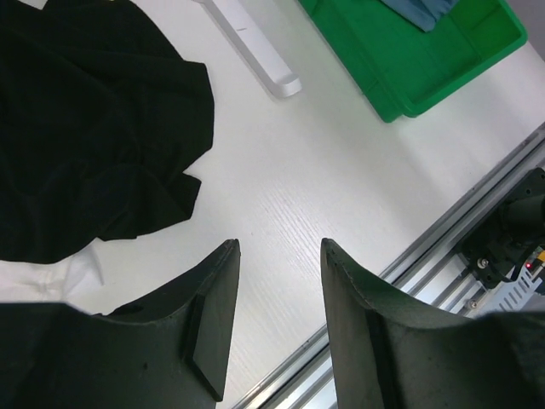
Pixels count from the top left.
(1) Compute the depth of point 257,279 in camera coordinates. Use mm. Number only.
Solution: 357
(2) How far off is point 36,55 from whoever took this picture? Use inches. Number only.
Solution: 12.4
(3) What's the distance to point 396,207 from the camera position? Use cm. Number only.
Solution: 41.6
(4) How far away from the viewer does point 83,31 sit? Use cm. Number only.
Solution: 34.9
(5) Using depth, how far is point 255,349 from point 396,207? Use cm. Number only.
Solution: 23.7
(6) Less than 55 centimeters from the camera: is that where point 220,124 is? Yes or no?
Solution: Yes.
